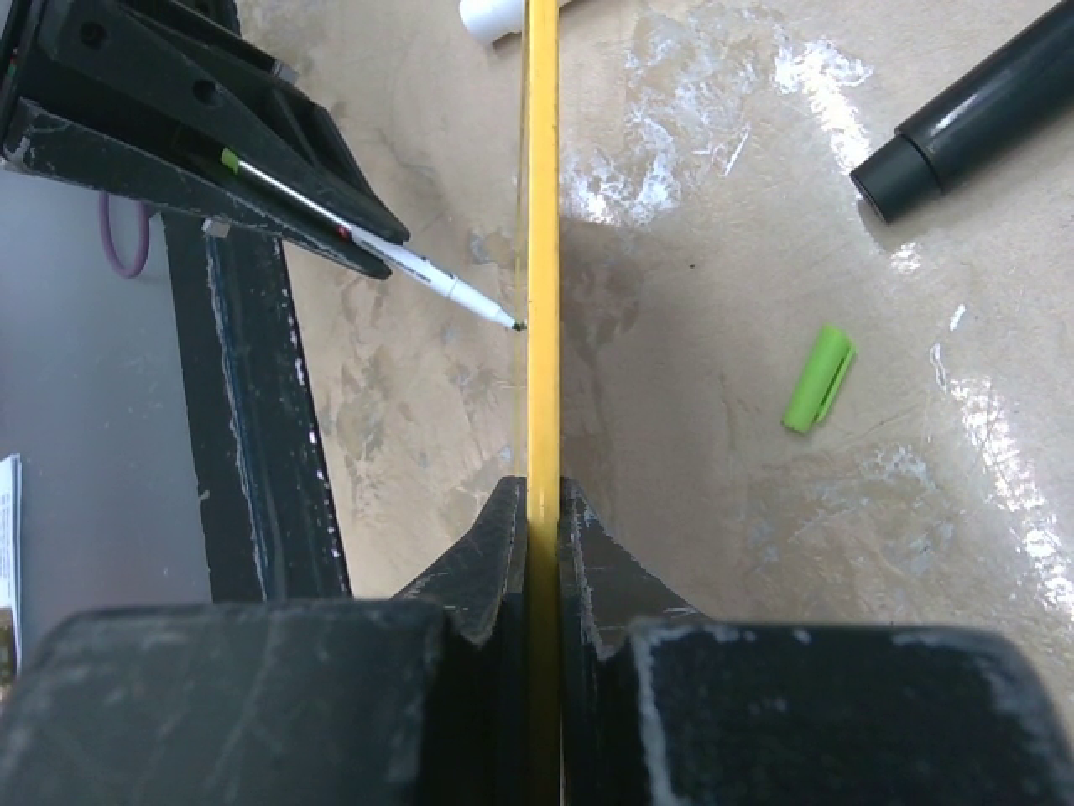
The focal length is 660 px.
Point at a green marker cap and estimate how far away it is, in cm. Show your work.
Location: (833, 353)
Endpoints: (799, 432), (842, 332)
Size in the image = sqrt((842 - 799)^2 + (432 - 332)^2) = 109 px
True size ≈ 4.1 cm
Distance = focal length * true size / size in the image = 660 * 4.1 / 109 = 24.8 cm
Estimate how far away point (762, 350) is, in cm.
27.2
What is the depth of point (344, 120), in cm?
41.9
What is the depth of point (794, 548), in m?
0.257
